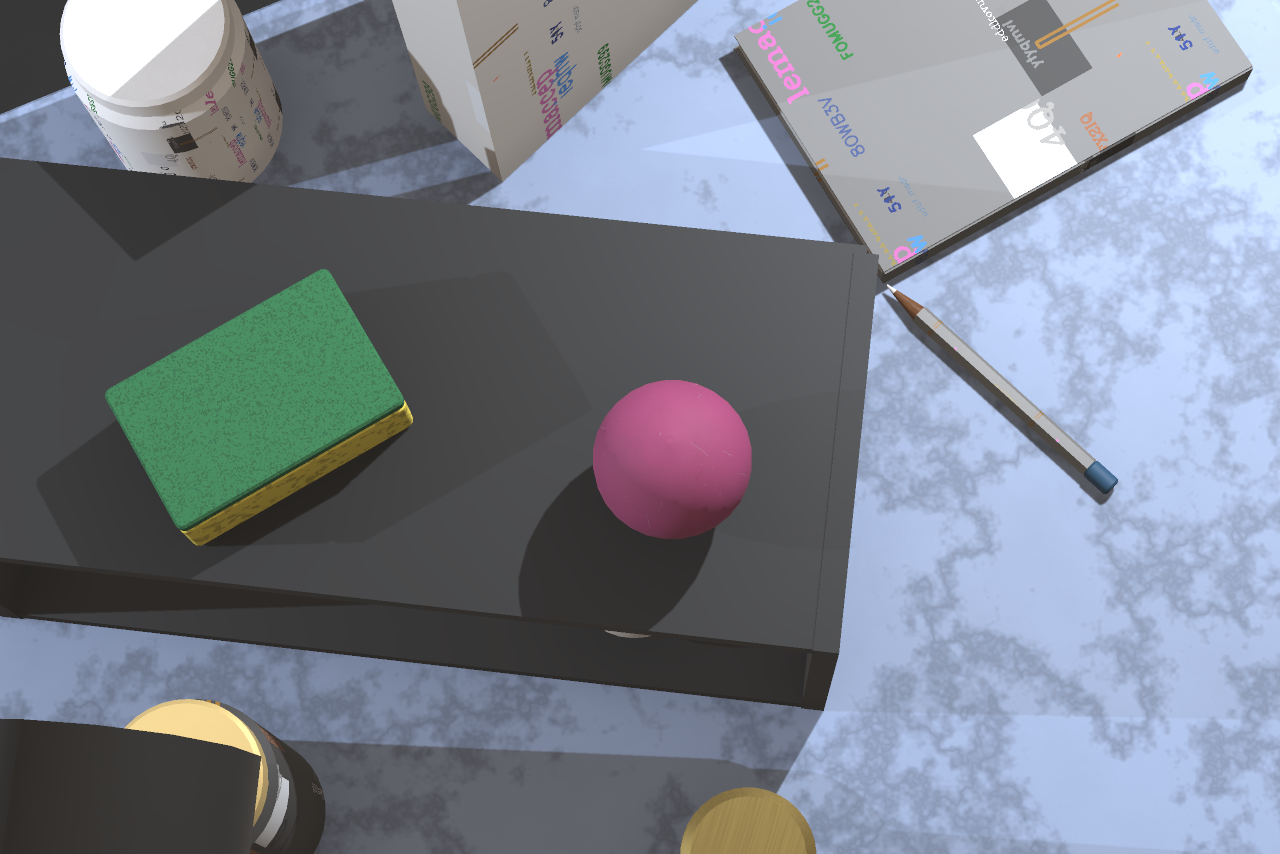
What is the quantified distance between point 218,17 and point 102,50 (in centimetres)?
5.2

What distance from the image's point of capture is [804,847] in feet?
3.029

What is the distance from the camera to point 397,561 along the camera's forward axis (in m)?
0.938

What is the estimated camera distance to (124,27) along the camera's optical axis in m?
1.041

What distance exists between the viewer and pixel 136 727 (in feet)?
3.075

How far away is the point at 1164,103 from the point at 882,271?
0.155 meters

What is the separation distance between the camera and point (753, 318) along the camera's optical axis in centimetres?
95.8

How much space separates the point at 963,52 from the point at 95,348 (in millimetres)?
436

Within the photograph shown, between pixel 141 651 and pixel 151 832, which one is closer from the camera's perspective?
pixel 151 832

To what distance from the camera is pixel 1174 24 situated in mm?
1134

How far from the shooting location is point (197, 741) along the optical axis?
414 millimetres

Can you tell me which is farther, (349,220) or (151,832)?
(349,220)

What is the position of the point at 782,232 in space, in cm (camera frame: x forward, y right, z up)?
(113.0, 6.8, 9.2)

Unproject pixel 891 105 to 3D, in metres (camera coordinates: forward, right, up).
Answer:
(1.129, 0.119, 0.152)

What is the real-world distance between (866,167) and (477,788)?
1.116 feet

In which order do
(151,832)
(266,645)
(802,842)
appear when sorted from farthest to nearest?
1. (266,645)
2. (802,842)
3. (151,832)

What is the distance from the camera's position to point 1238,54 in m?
1.129

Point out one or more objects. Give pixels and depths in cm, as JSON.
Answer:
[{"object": "sponge", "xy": [259, 408], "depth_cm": 92.1}, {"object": "book", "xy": [975, 101], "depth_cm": 112.8}]
